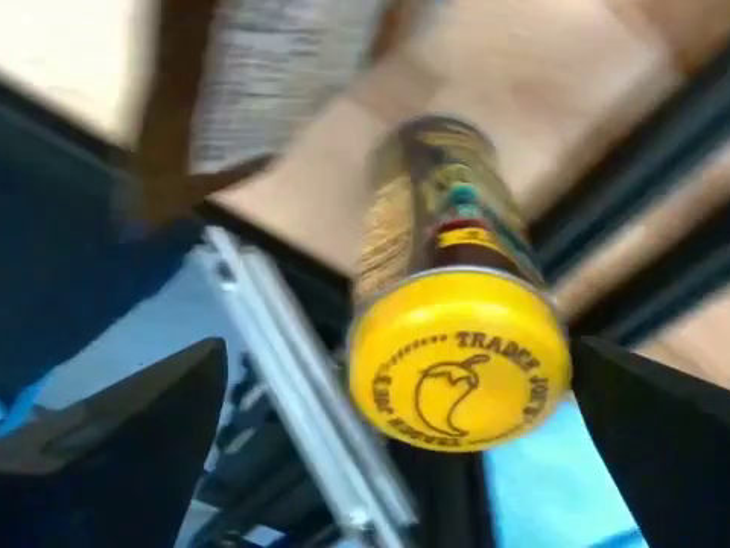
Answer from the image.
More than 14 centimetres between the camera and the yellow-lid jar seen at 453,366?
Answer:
nope
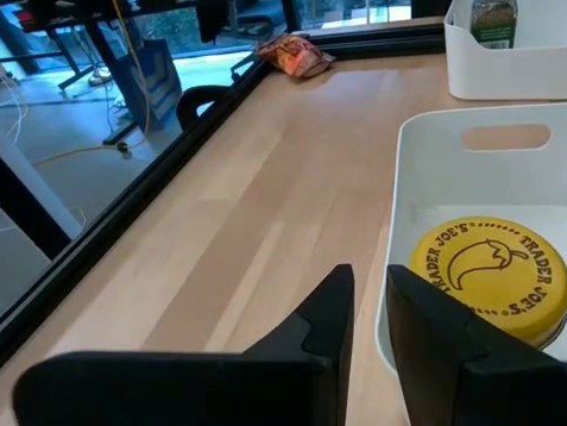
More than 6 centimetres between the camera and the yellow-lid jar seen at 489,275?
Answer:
yep
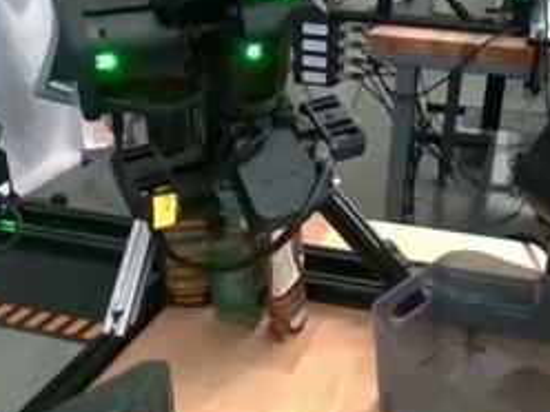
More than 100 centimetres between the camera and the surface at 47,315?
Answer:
nope
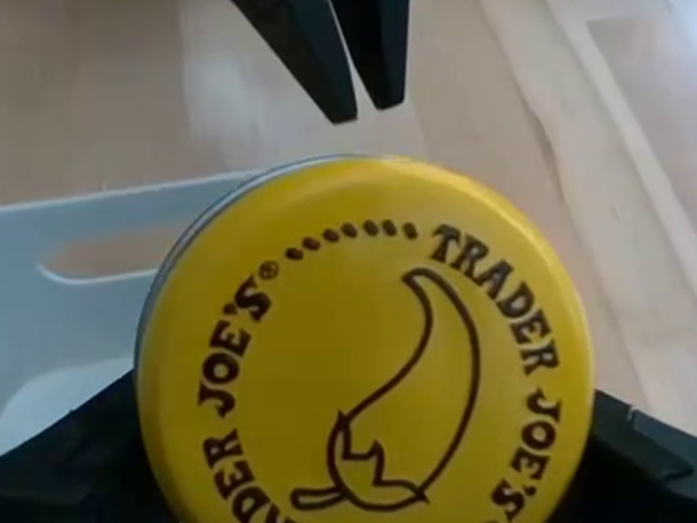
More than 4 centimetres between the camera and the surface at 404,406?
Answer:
yep
